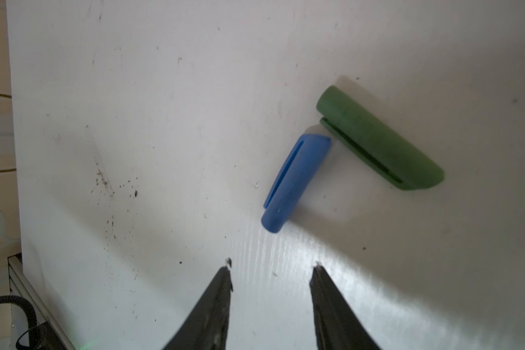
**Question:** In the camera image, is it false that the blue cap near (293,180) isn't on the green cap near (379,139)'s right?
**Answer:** No.

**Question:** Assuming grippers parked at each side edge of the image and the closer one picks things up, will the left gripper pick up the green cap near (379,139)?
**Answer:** No.

